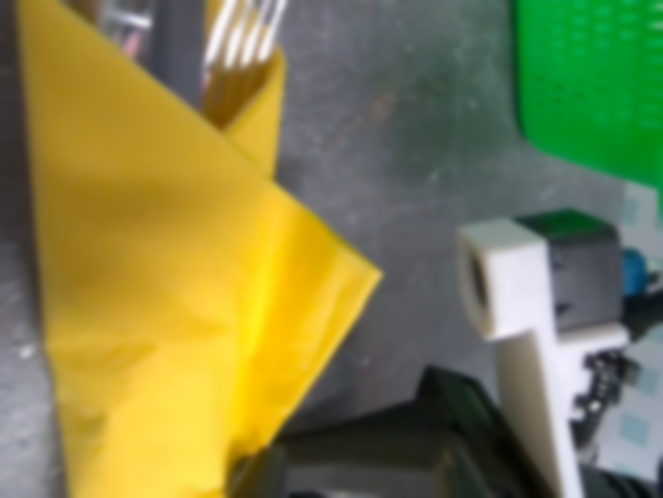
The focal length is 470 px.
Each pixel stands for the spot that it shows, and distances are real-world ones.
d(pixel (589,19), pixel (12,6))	23.9 cm.
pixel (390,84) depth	20.2 cm.
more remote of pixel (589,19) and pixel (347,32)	Pixel (589,19).
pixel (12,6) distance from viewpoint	10.9 cm.
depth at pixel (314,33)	16.9 cm.
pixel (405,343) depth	25.0 cm.
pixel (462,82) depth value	24.0 cm.
